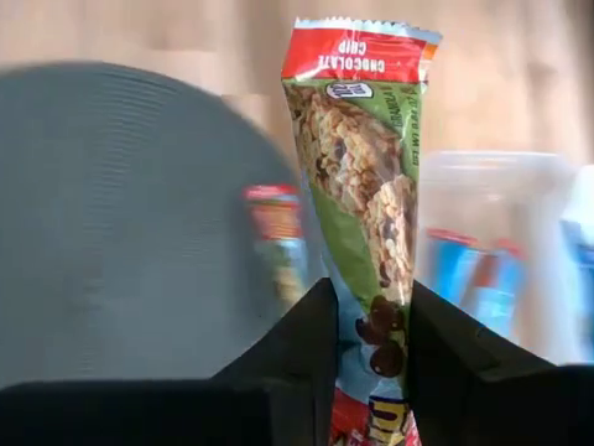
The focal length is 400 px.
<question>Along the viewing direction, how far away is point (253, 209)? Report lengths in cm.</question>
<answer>32.2 cm</answer>
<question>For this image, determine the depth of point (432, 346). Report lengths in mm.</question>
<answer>72 mm</answer>
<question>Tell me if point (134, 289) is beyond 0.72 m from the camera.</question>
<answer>no</answer>
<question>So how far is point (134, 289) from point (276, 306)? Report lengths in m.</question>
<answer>0.110 m</answer>
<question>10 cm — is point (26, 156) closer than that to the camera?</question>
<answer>no</answer>
